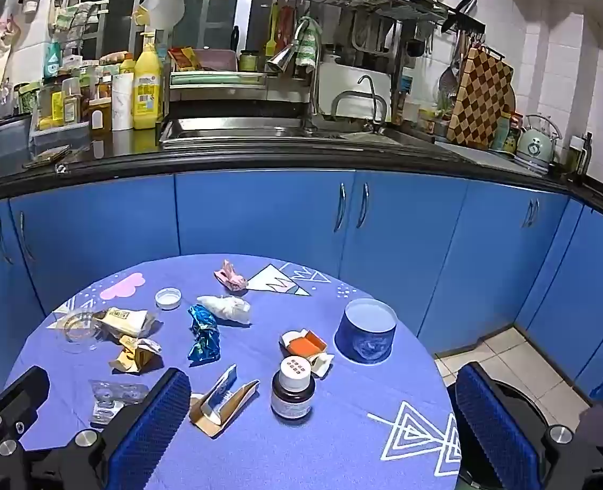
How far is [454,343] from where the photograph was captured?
1.21 meters

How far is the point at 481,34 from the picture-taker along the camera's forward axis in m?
1.13

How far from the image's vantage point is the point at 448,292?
1027mm

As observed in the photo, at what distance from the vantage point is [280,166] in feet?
2.10

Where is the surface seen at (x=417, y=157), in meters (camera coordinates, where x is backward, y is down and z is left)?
(-0.747, -0.219, -0.279)

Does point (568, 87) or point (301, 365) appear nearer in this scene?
point (301, 365)

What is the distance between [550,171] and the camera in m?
1.27

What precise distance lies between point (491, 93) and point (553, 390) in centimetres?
133.8

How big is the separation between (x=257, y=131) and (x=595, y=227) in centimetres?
134.7

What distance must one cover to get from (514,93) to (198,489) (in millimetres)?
2022

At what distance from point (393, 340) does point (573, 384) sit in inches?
52.57

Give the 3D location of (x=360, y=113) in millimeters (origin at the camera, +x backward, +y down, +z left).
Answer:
(-1111, -478, -206)

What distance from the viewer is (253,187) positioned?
638 mm

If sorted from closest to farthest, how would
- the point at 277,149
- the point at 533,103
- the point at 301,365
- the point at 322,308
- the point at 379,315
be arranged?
the point at 301,365
the point at 379,315
the point at 322,308
the point at 277,149
the point at 533,103

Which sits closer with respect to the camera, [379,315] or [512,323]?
[379,315]

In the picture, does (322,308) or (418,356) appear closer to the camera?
(418,356)

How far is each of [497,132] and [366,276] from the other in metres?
1.14

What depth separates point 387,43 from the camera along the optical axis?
1.08 meters

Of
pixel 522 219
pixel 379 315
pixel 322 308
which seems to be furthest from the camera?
pixel 522 219

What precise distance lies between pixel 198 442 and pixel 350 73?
1148 mm

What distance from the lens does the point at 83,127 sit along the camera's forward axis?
76.9 centimetres

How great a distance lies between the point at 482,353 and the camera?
48.62 inches

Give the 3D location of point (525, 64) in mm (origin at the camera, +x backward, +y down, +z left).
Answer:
(-1280, -1030, -1184)
